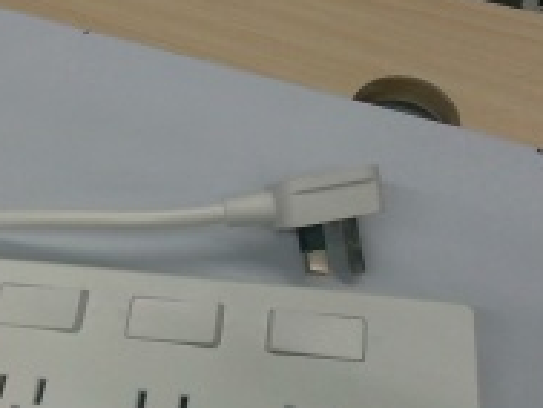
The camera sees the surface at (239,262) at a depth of 0.23m.
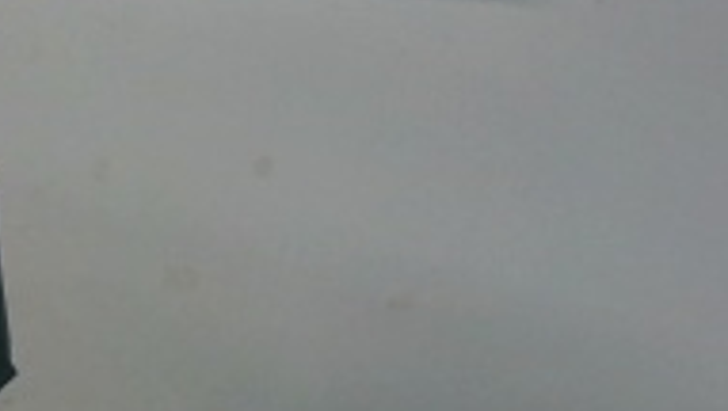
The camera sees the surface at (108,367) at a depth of 0.21m.
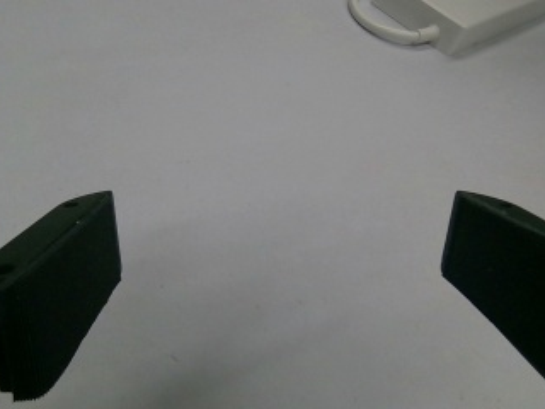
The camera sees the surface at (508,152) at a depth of 0.24m.
